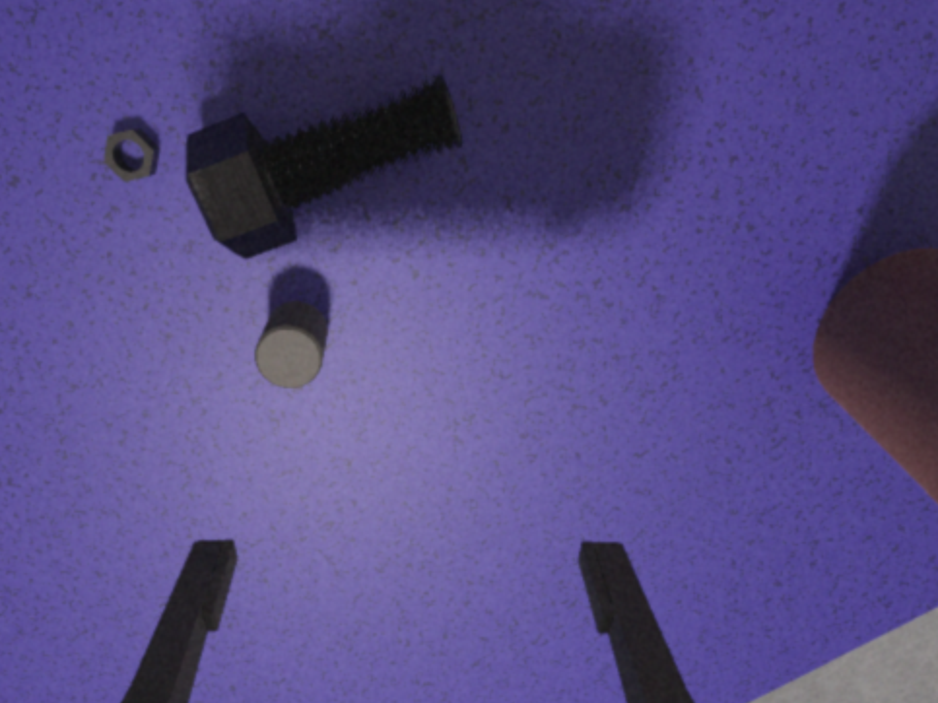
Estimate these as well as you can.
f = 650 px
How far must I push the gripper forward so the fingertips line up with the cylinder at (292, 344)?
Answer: 3 inches.
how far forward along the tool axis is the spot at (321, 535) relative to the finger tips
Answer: 3 inches.
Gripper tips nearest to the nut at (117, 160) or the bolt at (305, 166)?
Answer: The bolt.
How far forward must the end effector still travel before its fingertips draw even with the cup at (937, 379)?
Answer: 2 inches.
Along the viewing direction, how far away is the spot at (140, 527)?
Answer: 10 inches.
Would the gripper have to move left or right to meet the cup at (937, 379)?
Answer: Right.
